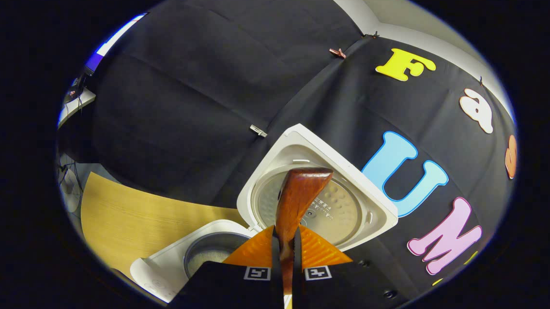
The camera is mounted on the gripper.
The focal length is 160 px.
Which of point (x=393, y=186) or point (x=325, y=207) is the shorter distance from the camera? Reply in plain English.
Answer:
Point (x=325, y=207), by the look of it.
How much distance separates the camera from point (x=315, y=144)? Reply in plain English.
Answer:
Looks like 179mm.
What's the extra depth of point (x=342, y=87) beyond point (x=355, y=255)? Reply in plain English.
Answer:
Around 169mm, I think.
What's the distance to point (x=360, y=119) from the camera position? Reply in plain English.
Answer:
Roughly 557mm.
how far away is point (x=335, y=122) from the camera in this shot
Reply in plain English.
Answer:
613mm from the camera.
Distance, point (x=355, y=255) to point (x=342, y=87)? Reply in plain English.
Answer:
It's about 835mm.
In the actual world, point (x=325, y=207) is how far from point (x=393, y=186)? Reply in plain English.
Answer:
Roughly 437mm.
